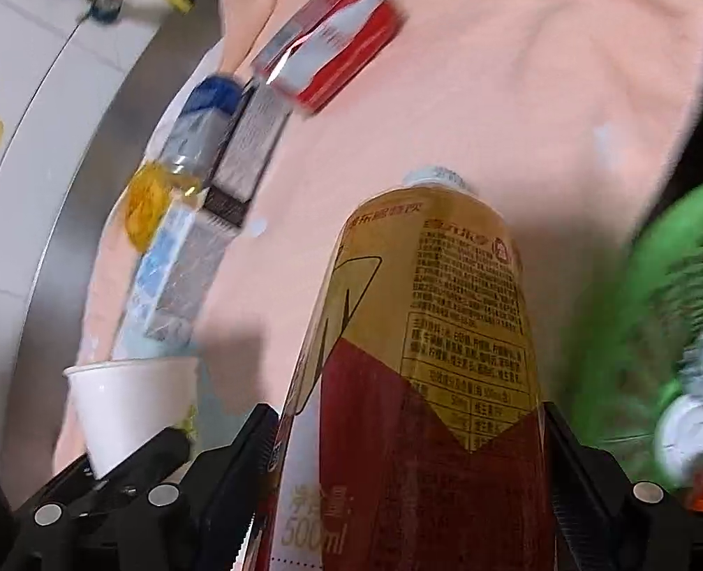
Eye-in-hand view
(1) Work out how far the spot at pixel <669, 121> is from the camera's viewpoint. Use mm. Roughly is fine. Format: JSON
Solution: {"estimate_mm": 163}
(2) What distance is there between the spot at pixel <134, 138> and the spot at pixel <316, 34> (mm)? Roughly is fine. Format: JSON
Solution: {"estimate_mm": 345}
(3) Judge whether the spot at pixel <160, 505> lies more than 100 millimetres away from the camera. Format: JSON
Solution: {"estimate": false}
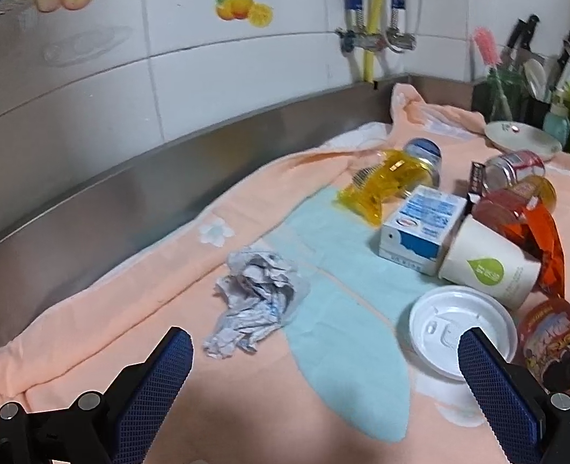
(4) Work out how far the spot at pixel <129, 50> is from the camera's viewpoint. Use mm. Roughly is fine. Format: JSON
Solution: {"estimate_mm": 291}
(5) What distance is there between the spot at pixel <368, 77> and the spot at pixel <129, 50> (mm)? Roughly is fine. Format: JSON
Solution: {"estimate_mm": 482}
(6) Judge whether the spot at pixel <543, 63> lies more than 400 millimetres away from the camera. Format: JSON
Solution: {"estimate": true}
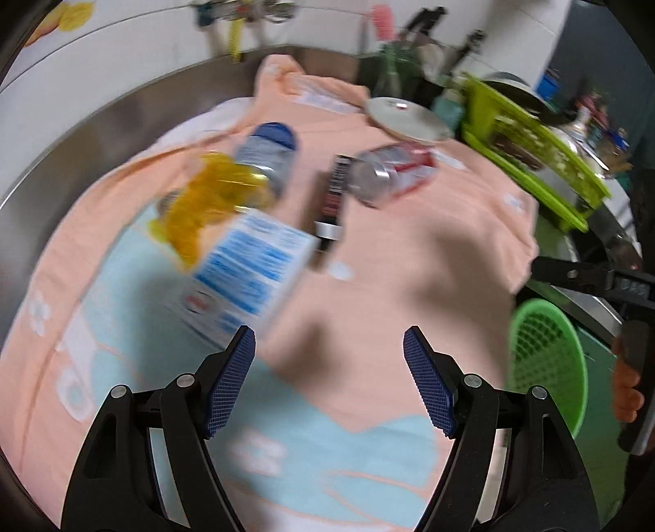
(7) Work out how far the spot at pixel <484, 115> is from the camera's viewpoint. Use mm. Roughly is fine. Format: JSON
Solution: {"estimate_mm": 345}
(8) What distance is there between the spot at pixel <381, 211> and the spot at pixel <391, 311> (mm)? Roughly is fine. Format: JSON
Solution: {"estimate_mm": 123}
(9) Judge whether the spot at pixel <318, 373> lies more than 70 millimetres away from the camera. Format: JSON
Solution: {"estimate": true}
